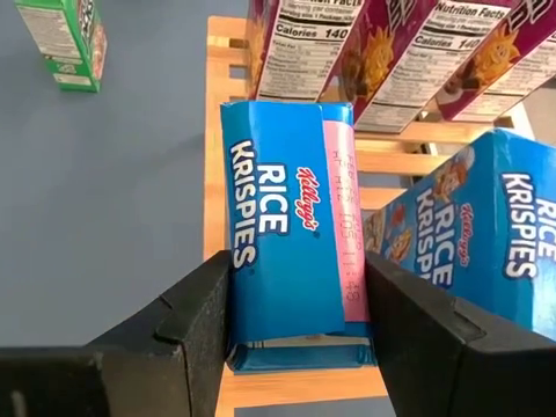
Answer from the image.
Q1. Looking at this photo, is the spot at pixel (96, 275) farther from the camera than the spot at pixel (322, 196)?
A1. yep

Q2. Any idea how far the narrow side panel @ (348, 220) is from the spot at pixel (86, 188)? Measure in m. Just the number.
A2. 0.359

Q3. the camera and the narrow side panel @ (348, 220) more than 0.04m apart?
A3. yep

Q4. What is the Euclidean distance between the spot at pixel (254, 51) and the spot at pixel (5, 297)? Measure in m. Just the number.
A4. 0.317

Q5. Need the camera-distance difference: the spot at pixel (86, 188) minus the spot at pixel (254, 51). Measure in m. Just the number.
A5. 0.175

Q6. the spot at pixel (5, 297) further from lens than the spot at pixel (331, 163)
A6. yep

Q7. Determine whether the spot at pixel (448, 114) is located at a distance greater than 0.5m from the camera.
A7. nope

